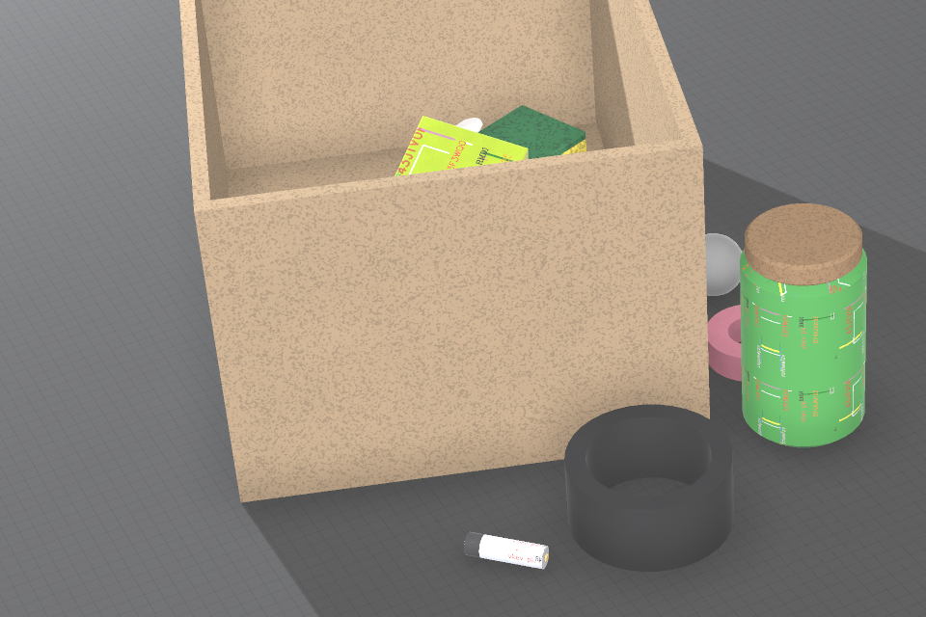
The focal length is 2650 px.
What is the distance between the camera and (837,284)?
159.8 centimetres

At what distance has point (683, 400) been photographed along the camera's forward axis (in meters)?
1.663

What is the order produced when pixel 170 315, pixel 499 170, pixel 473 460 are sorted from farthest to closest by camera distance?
pixel 170 315, pixel 473 460, pixel 499 170

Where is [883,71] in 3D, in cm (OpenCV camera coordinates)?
(32.2, -18.2, 203.3)

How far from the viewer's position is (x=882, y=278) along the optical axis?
1.813 meters

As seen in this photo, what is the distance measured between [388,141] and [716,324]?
0.351 meters

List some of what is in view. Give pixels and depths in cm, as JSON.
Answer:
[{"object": "jar", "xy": [803, 325], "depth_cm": 160.7}]

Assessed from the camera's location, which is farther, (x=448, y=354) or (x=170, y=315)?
(x=170, y=315)

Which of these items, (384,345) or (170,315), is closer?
(384,345)

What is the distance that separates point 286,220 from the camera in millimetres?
1551

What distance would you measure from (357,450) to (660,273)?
0.221 metres

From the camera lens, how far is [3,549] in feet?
5.406

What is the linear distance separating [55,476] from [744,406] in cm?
44.3

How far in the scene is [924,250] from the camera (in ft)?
6.023

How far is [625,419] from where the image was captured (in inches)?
64.13

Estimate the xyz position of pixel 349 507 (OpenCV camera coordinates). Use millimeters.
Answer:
(-71, 124, 1655)

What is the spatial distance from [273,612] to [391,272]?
0.215 m

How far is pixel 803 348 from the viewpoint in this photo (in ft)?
5.306
